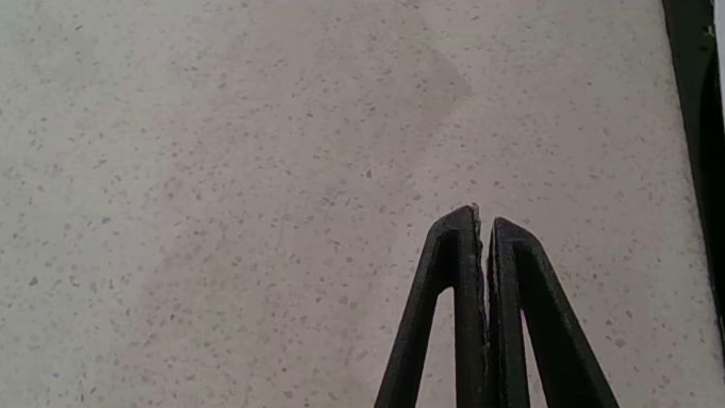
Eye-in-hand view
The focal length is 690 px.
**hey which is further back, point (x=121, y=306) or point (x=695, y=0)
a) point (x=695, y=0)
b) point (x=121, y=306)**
a)

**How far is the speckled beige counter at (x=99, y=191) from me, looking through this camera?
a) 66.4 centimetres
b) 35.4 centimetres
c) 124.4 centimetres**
b)

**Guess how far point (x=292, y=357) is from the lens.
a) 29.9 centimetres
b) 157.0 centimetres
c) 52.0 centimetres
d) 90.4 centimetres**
a)

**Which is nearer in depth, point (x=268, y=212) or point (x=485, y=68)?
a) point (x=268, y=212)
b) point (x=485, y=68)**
a)

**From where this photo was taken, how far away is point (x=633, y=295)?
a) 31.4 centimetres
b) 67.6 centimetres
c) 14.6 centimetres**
a)

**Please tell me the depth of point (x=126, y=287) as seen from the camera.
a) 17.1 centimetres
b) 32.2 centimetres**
b)

